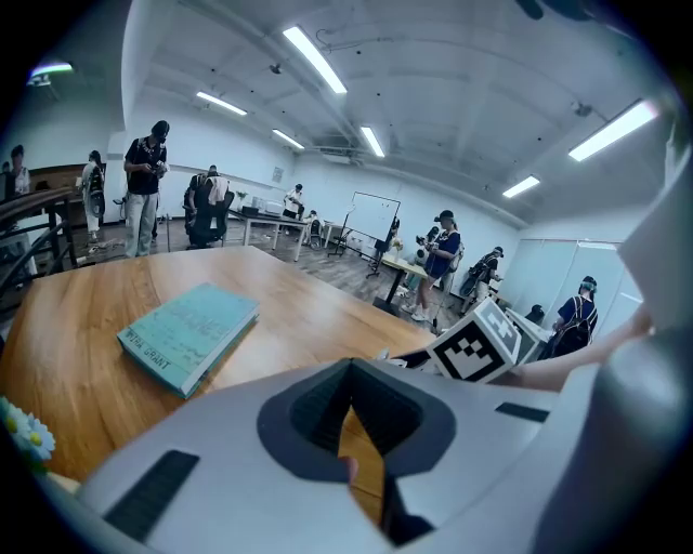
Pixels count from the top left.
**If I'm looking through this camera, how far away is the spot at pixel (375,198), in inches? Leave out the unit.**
130.4

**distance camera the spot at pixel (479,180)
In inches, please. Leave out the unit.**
115.1

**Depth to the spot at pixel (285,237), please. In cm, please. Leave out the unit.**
470.7

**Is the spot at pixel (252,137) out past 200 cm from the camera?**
yep

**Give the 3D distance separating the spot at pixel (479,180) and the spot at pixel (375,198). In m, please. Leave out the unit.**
2.667

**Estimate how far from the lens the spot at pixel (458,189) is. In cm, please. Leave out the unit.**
343.9

